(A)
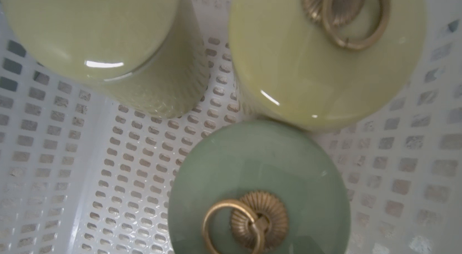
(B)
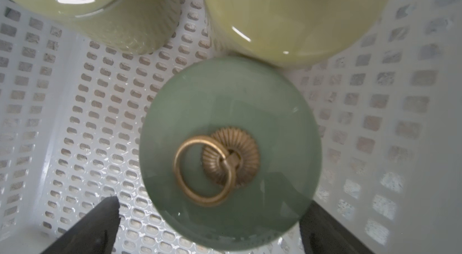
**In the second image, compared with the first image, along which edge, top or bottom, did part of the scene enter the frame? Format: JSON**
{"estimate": "bottom"}

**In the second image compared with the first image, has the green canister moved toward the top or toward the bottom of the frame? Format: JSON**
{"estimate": "toward the top"}

